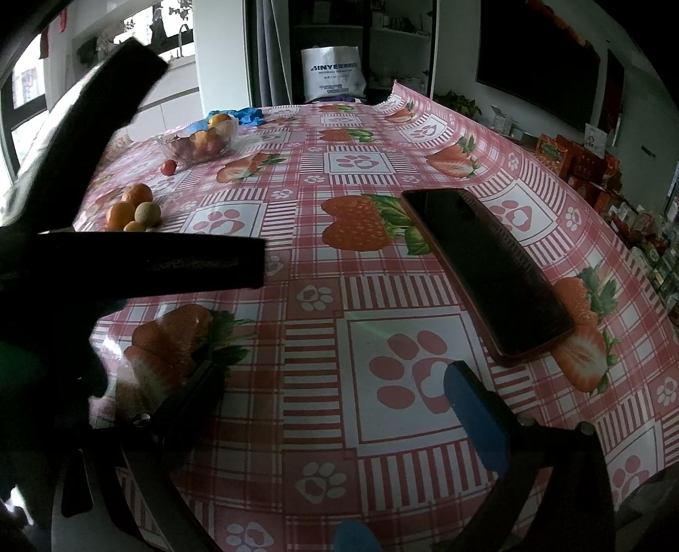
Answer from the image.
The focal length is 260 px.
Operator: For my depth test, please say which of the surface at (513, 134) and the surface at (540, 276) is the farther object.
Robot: The surface at (513, 134)
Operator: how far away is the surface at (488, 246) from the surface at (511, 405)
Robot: ~10.8cm
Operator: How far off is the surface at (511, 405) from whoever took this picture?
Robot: ~9.8cm
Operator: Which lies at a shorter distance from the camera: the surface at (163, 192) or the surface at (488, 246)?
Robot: The surface at (488, 246)
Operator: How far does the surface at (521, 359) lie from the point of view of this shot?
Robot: ~10.7cm
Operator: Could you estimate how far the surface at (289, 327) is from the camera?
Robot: ~13.1cm
